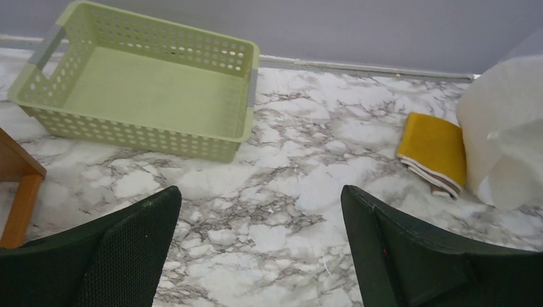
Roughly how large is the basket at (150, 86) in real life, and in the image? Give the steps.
True size ≈ 29.8 cm
Opposite edges: (30, 58), (252, 112)
Size in pixels = √((252 − 30)² + (112 − 58)²) = 228 px
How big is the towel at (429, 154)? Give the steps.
True size ≈ 12.9 cm
Opposite edges: (399, 145), (465, 166)
Size in pixels = √((465 − 399)² + (166 − 145)²) = 69 px
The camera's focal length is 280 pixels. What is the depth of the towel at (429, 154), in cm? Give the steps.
Depth = focal length × true size ÷ size in pixels = 280 × 12.9 ÷ 69 = 52.3 cm
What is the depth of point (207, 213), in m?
0.40
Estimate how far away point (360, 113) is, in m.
0.58
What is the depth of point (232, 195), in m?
0.43
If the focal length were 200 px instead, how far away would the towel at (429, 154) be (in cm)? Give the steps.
Depth = focal length × true size ÷ size in pixels = 200 × 12.9 ÷ 69 = 37.4 cm
